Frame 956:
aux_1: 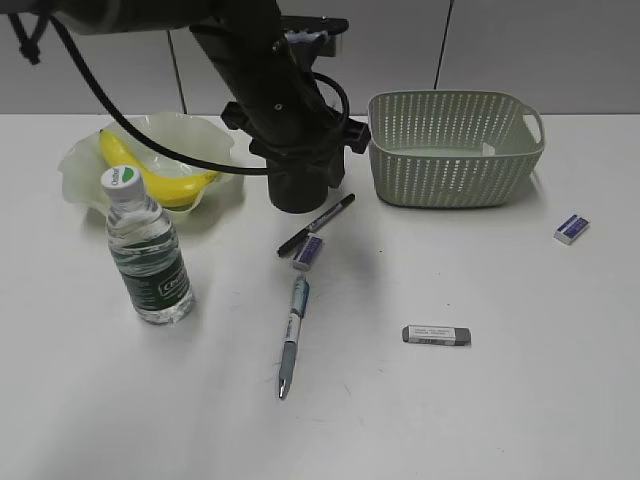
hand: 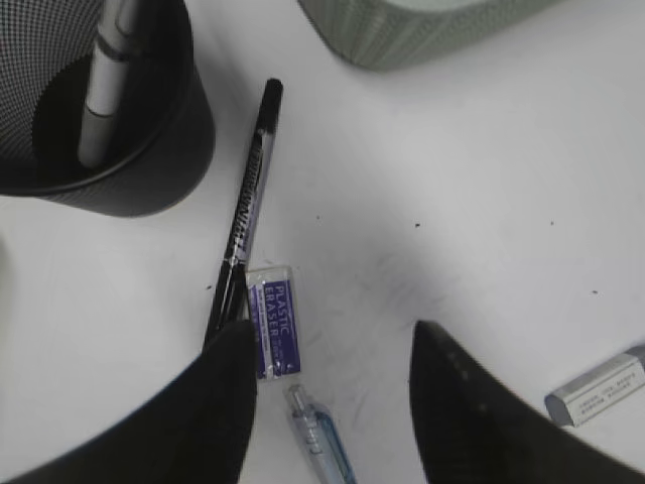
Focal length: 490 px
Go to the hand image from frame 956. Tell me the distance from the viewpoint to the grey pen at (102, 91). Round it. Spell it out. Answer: Sixteen centimetres.
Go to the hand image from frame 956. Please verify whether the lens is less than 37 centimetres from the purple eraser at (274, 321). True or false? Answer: True.
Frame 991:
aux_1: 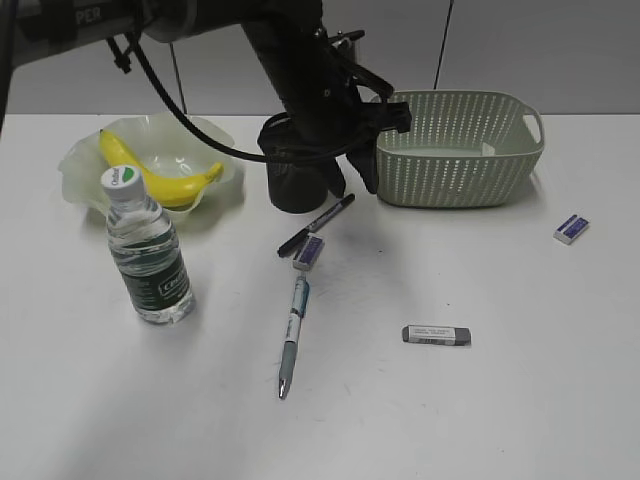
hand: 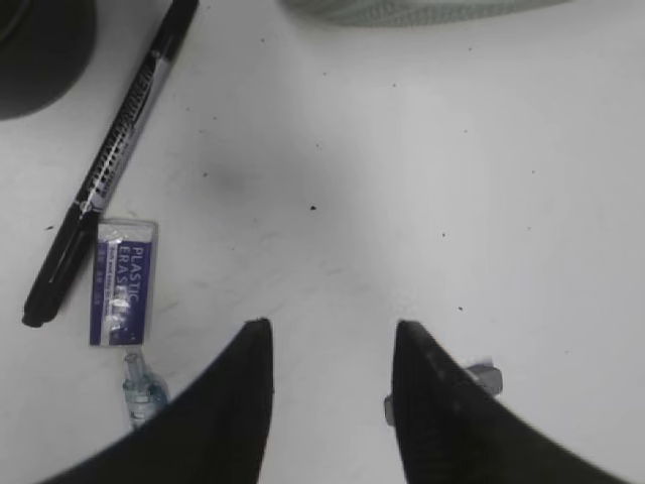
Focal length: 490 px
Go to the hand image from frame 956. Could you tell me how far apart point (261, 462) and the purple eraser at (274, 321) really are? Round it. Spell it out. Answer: Seven centimetres.
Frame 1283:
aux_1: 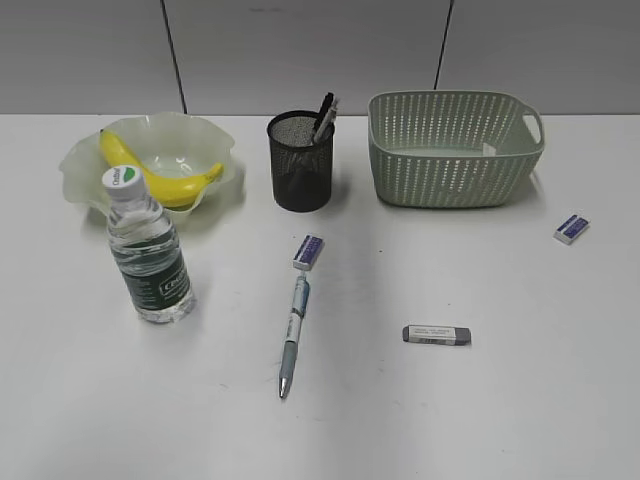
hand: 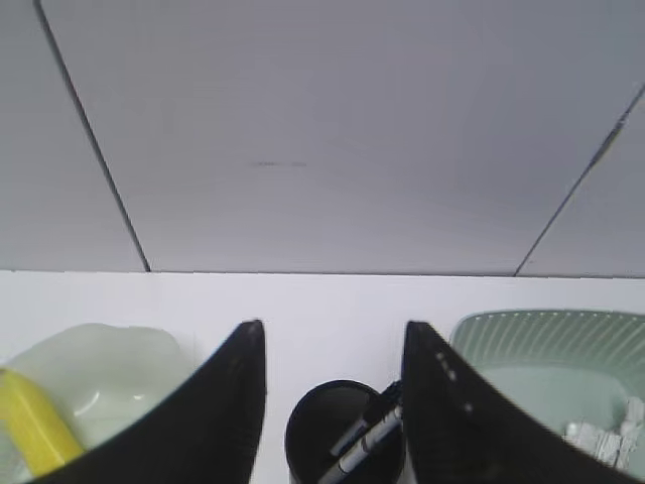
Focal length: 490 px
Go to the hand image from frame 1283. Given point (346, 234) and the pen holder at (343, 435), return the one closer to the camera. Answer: The pen holder at (343, 435).
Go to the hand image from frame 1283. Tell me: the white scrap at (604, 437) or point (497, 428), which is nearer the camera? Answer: Point (497, 428).
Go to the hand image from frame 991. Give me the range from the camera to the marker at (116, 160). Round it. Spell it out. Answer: Nineteen centimetres.
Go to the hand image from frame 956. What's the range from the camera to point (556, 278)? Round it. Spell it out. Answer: Twenty-six centimetres.
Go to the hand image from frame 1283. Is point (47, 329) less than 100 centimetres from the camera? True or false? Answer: True.
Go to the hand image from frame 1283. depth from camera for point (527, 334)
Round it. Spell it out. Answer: Forty-five centimetres.
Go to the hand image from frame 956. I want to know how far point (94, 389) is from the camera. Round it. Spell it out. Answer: Twenty-two centimetres.
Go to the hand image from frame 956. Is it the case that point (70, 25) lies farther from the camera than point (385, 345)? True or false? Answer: False.
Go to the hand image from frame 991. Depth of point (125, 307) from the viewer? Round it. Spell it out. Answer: Twenty centimetres.
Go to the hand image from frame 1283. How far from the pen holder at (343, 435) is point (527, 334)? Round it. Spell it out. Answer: Twenty centimetres.
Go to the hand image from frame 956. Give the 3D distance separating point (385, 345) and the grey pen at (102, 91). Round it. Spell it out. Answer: Sixteen centimetres.
